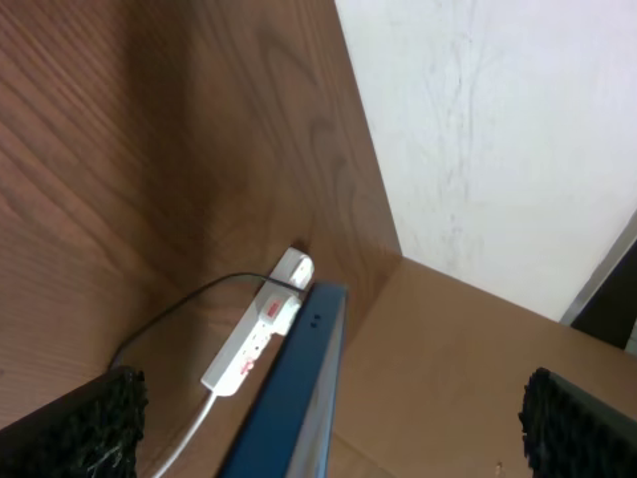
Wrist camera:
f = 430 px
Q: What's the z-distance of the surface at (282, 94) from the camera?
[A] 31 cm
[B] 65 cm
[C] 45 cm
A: [C]
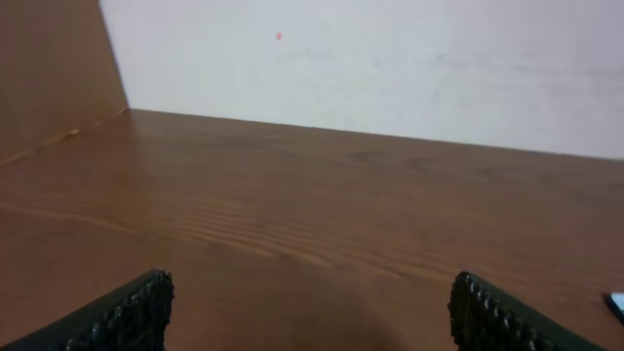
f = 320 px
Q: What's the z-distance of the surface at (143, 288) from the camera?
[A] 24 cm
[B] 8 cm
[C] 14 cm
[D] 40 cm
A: [B]
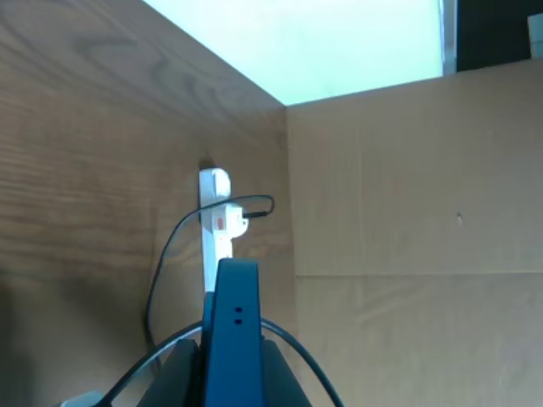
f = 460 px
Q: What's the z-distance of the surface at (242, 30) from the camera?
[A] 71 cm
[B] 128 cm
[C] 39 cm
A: [A]
